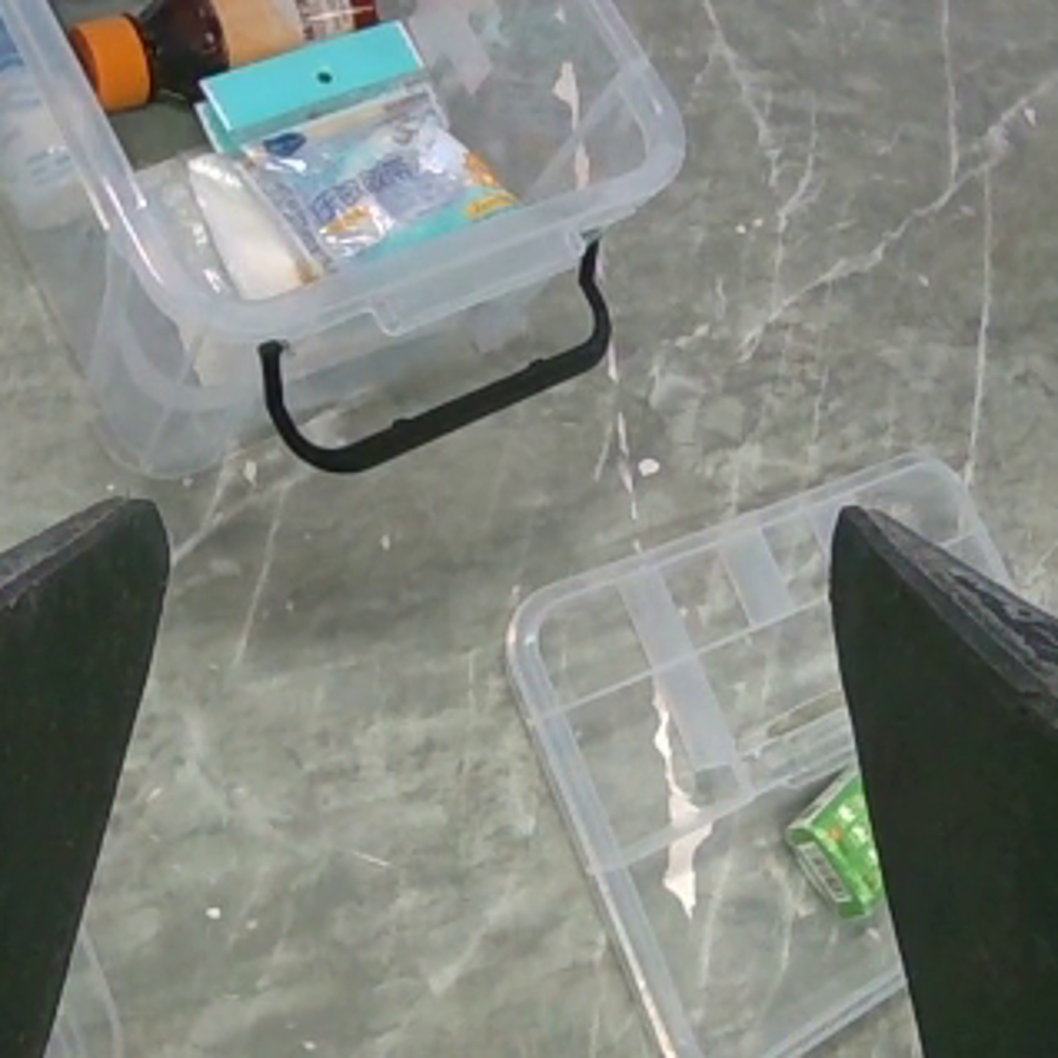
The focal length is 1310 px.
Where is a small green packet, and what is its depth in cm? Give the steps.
Position in the image: (833, 840)
Edges: (821, 795), (846, 916)
Apparent span = √((846 - 821)² + (916 - 795)²) = 124 px
Physical span ≈ 4.1 cm
Depth = focal length × physical span / apparent span = 1310 × 4.1 / 124 = 43.3 cm
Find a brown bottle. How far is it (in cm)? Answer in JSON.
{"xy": [257, 14], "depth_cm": 42.8}
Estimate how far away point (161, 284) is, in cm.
29.7
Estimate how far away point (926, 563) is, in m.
0.12
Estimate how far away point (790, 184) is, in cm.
56.2
